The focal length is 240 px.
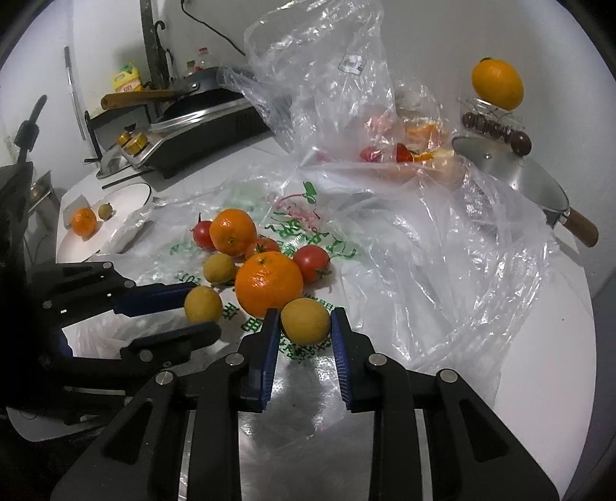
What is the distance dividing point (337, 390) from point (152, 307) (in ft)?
0.408

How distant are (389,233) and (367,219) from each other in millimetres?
22

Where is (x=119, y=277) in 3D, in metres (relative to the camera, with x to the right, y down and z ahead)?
(-0.120, 0.016, 0.119)

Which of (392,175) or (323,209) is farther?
(323,209)

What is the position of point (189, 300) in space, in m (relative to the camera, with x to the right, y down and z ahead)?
(-0.069, 0.029, 0.130)

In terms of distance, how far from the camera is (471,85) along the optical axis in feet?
0.980

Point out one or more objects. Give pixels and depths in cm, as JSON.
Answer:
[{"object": "bag", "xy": [424, 270], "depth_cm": 13.3}, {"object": "plate", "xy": [127, 193], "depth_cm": 29.1}, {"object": "orange", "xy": [268, 283], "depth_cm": 14.0}]

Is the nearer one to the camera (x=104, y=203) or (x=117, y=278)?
(x=117, y=278)

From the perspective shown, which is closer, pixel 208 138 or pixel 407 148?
pixel 407 148

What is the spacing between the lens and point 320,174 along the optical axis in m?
0.198

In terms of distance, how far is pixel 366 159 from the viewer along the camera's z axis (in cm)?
26.8

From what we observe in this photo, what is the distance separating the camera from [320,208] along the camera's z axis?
19.5 cm

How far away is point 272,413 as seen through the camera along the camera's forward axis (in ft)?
0.371

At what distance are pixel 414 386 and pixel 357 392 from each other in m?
0.020

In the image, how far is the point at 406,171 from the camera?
0.132 metres

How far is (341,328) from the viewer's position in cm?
10.0

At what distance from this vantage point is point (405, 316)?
0.457ft
